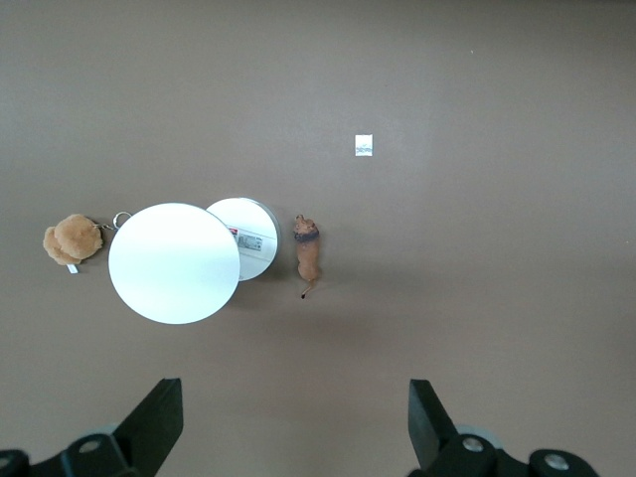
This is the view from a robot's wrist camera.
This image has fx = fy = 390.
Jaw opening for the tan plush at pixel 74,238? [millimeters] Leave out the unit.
83

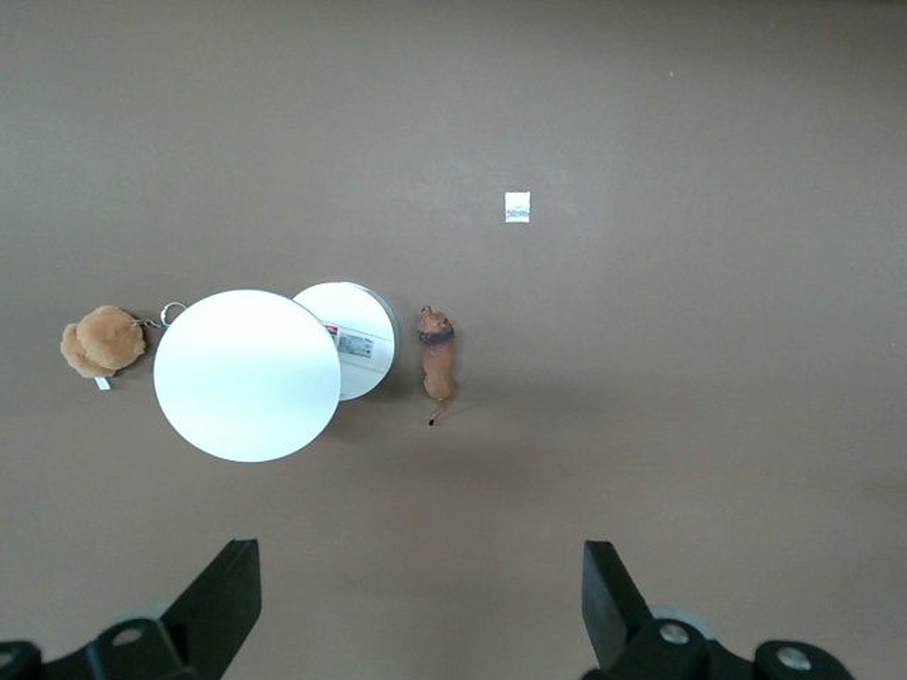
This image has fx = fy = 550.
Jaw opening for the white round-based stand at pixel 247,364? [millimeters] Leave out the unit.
118

